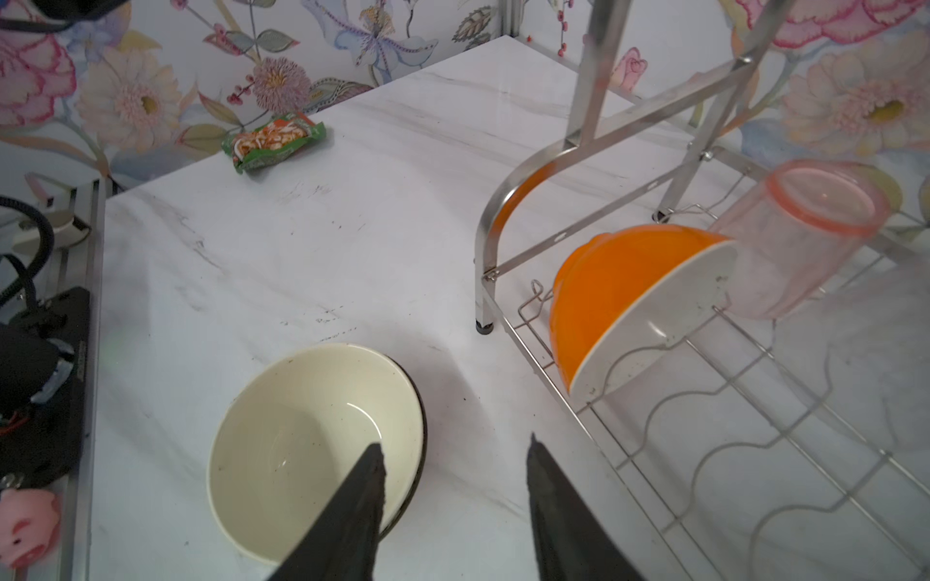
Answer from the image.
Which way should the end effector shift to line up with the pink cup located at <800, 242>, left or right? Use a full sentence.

With respect to the fingers, the pink cup located at <800, 242> is located on the right.

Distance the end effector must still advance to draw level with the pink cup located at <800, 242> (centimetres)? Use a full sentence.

Projected onto the approach axis, the distance from the fingertips to the pink cup located at <800, 242> comes to 11.3 centimetres.

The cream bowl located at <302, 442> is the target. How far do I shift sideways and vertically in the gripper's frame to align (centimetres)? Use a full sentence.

The alignment correction needed for the cream bowl located at <302, 442> in the gripper's frame is 10.5 centimetres to the left and 11.8 centimetres down.

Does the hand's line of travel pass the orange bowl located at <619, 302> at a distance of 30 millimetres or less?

No

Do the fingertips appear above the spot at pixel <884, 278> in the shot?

No.

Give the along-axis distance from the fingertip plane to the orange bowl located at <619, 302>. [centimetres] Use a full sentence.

The axial distance from the jaws to the orange bowl located at <619, 302> is 6.7 centimetres.

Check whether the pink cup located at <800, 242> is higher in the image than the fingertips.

Yes.

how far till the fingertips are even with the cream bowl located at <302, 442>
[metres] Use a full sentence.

The axial distance from the jaws to the cream bowl located at <302, 442> is 0.097 metres.

